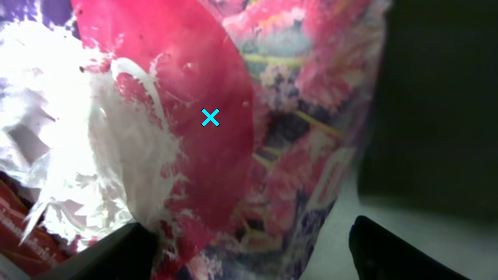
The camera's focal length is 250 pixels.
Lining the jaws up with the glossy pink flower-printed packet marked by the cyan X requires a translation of 0.7 cm to the left and 5.4 cm up.
